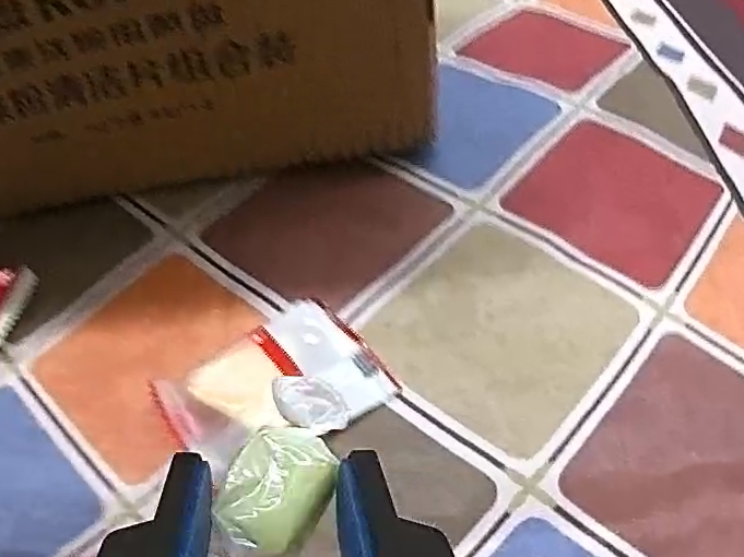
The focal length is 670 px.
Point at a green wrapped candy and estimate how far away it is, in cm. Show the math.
Pixel: (276, 488)
Endpoints: (239, 545), (315, 434)
Apparent size = sqrt((315 - 239)^2 + (545 - 434)^2) = 135 px
Actual size ≈ 2.5 cm
Distance from the camera = focal length * actual size / apparent size = 670 * 2.5 / 135 = 12.4 cm
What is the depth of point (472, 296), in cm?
20.5
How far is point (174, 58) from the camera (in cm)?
21.3
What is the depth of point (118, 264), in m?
0.243
